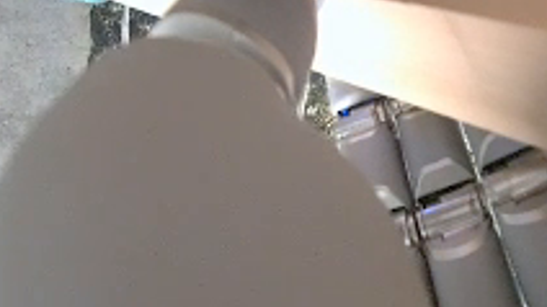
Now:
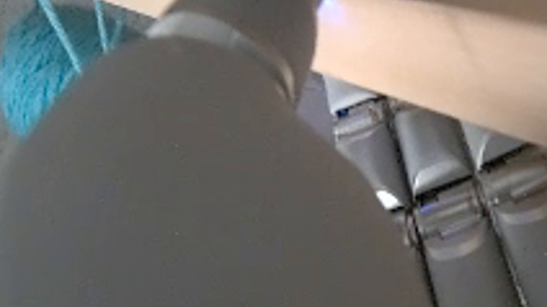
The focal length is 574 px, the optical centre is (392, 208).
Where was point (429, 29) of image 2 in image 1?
moved
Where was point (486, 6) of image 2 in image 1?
moved
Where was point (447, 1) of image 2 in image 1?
moved
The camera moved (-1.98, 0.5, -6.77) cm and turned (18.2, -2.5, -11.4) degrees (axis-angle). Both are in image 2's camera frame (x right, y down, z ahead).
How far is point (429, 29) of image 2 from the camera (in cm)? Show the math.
In image 1: it moved, so can't triangulate
Estimated depth ≈ 11.0 cm
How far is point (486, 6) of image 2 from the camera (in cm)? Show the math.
In image 1: it moved, so can't triangulate
Estimated depth ≈ 10.0 cm
